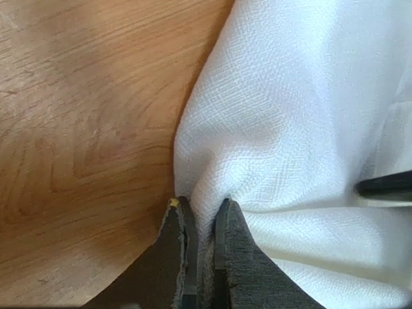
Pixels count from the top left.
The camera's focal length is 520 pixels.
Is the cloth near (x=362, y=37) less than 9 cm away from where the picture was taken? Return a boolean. false
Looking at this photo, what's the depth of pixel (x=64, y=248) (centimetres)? 13.3 cm
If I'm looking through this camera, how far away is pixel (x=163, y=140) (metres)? 0.146 m
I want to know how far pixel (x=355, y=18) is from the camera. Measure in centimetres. 17.9 cm
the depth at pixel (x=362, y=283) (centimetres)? 18.0 cm
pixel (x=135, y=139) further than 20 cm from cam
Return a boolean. false
